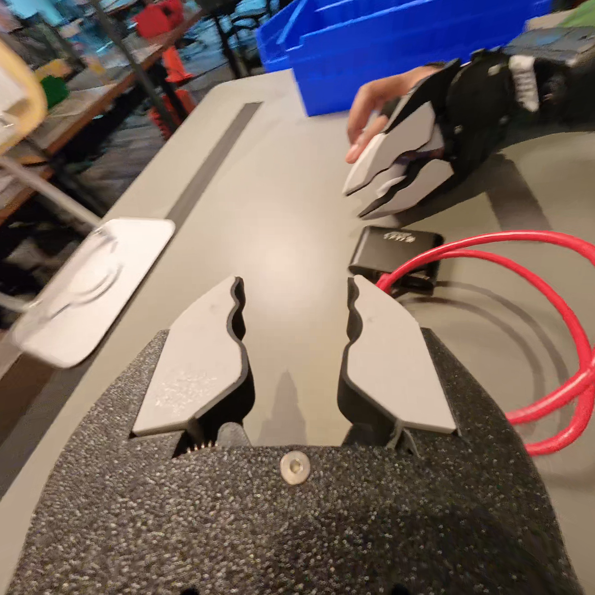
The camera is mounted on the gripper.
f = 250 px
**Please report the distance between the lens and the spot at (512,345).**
0.186 m

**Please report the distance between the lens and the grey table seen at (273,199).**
0.344 m

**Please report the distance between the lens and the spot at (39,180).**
0.322 m

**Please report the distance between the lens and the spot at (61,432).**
0.251 m

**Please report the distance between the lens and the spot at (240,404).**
0.072 m

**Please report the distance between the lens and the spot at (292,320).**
0.244 m

